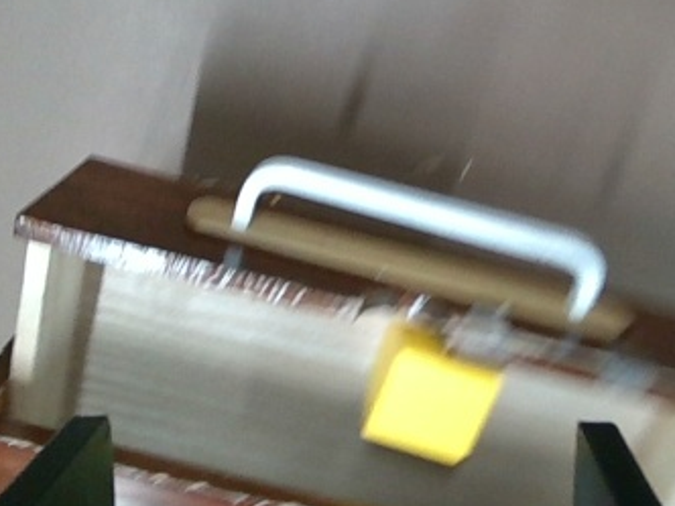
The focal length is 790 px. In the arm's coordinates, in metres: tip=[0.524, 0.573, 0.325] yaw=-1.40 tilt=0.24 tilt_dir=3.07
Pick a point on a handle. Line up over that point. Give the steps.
Handle: at (501, 232)
Going straight down, the gripper lands at: (412, 65)
Error right in the image ≈ 0.044 m
Error up in the image ≈ -0.038 m
Image right, in the arm's axes = (cos(yaw), sin(yaw)) = (cos(-1.40), sin(-1.40)) = (0.170, -0.985)
Image up, in the arm's axes = (-sin(yaw), cos(yaw)) = (0.985, 0.170)
Move = error right × image right + error up × image up = 0.044 × (0.170, -0.985) + (-0.038) × (0.985, 0.170) = (-0.030, -0.050) m
New position = tip + move = (0.524, 0.573) + (-0.030, -0.050) = (0.494, 0.523) m
Length of the move = √((-0.030)² + (-0.050)²) = 0.058 m
Already lined up (within 0.02 m)? 0.058 ≥ 0.02, so no
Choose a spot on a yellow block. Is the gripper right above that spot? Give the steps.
Yellow block: at (432, 397)
Going straight down, the gripper lands at: (412, 65)
Error right in the image ≈ 0.015 m
Error up in the image ≈ -0.108 m
Image right, in the arm's axes = (cos(yaw), sin(yaw)) = (cos(-1.40), sin(-1.40)) = (0.170, -0.985)
Image up, in the arm's axes = (-sin(yaw), cos(yaw)) = (0.985, 0.170)
Move = error right × image right + error up × image up = 0.015 × (0.170, -0.985) + (-0.108) × (0.985, 0.170) = (-0.104, -0.033) m
New position = tip + move = (0.524, 0.573) + (-0.104, -0.033) = (0.420, 0.540) m
Length of the move = √((-0.104)² + (-0.033)²) = 0.109 m
Lined up (within 0.02 m)? 0.109 ≥ 0.02, so no
